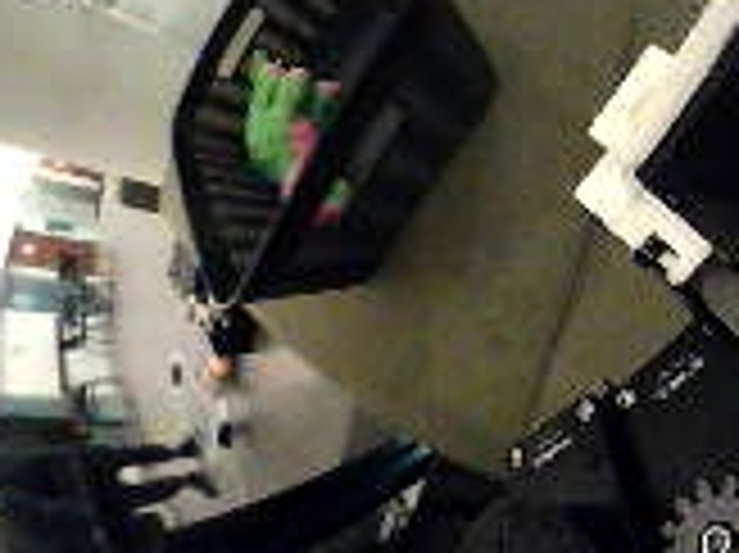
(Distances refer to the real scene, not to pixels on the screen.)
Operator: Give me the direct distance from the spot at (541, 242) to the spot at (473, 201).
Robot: 71 millimetres
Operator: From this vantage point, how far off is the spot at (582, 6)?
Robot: 202 millimetres
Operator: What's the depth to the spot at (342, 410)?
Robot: 1113 millimetres
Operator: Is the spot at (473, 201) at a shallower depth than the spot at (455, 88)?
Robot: no
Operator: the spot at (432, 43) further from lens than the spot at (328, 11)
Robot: no
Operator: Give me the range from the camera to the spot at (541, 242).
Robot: 240 millimetres
